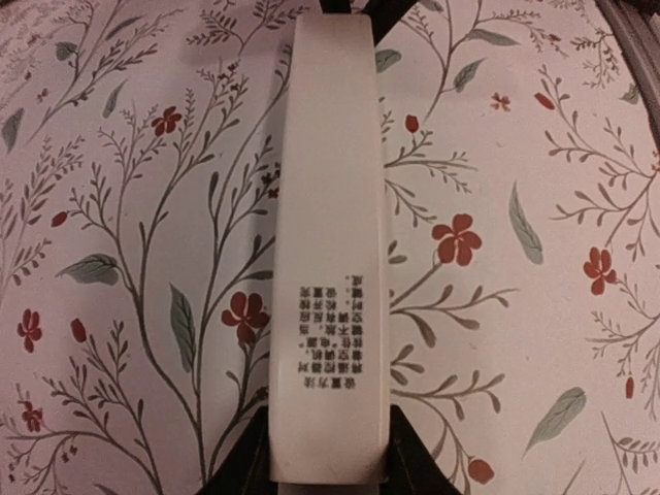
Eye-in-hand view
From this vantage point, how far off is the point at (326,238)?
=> 8.9 cm
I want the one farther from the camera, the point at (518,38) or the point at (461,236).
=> The point at (518,38)
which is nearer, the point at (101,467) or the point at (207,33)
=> The point at (101,467)
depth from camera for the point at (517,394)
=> 9.6 cm
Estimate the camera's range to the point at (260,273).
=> 11.1 cm
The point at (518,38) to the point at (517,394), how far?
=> 16.9 cm
